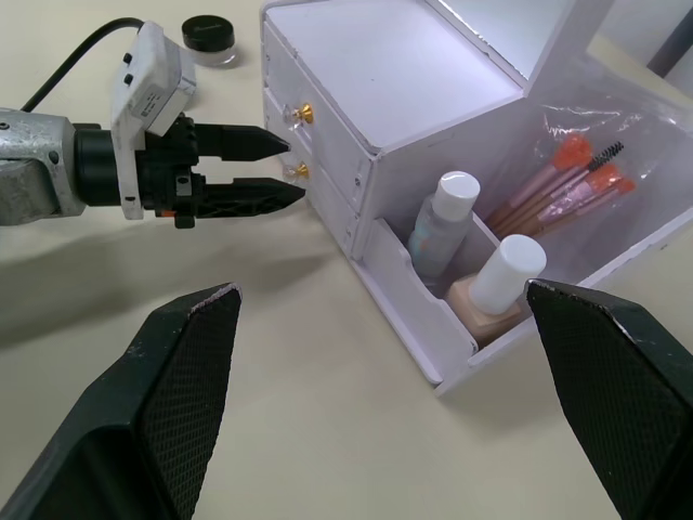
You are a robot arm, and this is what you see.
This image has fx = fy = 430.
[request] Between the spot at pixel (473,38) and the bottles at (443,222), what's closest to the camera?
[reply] the bottles at (443,222)
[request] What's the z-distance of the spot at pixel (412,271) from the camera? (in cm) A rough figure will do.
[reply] 27cm
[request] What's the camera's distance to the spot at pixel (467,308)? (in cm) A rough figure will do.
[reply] 25cm
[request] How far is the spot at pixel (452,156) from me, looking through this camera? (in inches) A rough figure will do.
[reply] 11in
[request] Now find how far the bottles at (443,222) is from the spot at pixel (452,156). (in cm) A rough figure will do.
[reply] 5cm
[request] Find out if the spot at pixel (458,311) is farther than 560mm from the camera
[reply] no
